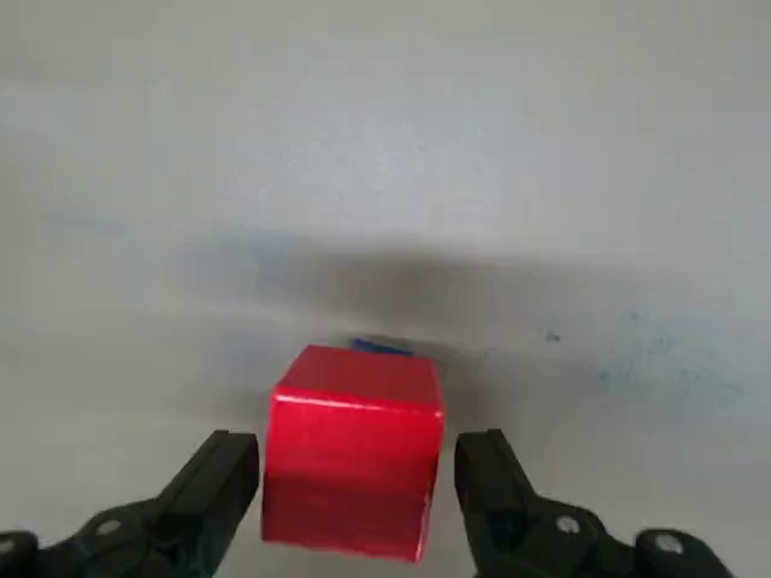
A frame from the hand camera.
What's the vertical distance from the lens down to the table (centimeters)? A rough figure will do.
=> ~22 centimetres.
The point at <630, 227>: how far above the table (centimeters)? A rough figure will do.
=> ~0 centimetres.
